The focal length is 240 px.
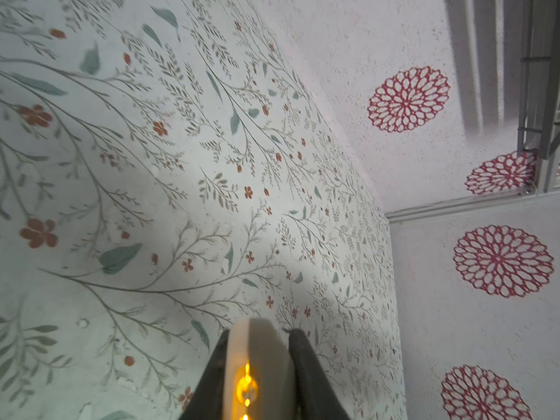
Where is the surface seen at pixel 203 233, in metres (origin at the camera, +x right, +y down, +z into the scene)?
(-0.082, 0.023, 0.241)

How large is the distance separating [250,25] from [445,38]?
380mm

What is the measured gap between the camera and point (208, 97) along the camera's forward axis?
0.28 m

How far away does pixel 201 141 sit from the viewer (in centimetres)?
26.2

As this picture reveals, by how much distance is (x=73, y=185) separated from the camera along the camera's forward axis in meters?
0.16

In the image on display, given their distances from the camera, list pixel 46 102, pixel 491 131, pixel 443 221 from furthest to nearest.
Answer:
1. pixel 443 221
2. pixel 491 131
3. pixel 46 102

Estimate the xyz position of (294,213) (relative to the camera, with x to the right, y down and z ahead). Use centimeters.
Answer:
(2.2, 0.5, 39.4)

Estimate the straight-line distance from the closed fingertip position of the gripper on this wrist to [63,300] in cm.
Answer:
14.3

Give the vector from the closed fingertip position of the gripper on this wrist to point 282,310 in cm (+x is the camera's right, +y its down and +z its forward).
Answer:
(1.0, 7.9, 22.8)

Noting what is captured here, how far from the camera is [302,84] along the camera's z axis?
53.2cm

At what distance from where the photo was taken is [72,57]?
17.3 cm

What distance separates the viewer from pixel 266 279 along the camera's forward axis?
0.31 meters

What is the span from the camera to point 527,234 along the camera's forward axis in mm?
739

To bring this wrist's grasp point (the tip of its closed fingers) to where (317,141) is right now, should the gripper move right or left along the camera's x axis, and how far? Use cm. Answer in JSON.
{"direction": "right", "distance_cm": 8.9}

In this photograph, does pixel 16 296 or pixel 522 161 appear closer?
pixel 16 296

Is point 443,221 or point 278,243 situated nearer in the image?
point 278,243

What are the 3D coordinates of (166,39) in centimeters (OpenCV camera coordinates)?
(-12.6, -17.7, 25.0)

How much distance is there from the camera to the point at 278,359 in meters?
0.07

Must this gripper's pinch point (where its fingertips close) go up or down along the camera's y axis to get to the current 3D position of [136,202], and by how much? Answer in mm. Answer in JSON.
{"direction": "up", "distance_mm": 56}

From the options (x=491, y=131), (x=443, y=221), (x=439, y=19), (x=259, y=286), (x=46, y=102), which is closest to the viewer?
(x=46, y=102)

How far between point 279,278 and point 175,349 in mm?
160

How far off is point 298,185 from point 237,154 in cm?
14.8

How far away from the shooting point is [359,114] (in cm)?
63.9

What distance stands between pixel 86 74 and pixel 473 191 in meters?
1.01

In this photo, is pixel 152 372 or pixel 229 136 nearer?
pixel 152 372

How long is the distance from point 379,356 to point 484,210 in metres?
0.59

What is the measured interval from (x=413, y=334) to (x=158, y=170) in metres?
0.88
